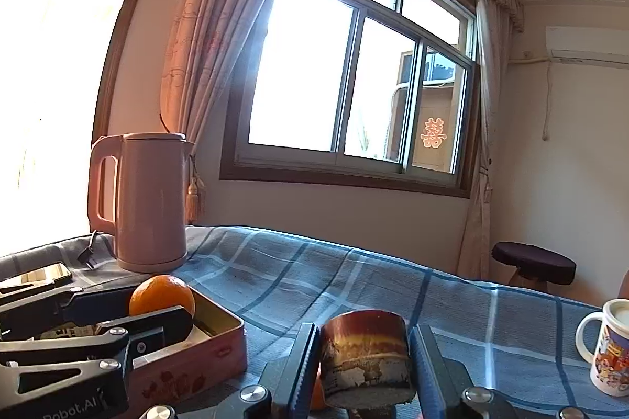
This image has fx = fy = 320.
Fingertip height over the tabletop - 130 millimeters
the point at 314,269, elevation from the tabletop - 24 millimeters
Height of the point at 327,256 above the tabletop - 39 millimeters
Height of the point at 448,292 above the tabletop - 34 millimeters
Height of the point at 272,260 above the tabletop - 23 millimeters
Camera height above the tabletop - 201 millimeters
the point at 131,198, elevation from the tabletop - 110 millimeters
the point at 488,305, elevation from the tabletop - 32 millimeters
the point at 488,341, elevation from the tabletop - 0 millimeters
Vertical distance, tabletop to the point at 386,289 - 24 millimeters
